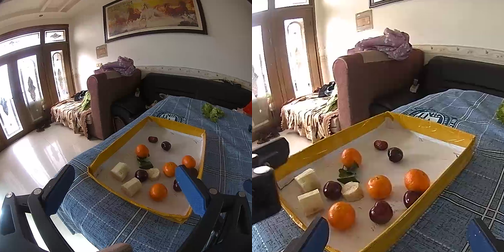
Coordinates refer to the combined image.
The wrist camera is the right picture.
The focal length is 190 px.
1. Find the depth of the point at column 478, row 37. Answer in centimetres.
150.1 centimetres
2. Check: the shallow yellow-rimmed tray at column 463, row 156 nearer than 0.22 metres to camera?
no
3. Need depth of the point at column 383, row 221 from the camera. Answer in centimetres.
20.8 centimetres
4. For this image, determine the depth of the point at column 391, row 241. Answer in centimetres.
17.5 centimetres
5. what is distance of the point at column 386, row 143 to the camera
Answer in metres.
0.380 metres
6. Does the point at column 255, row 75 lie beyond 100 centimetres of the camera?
yes
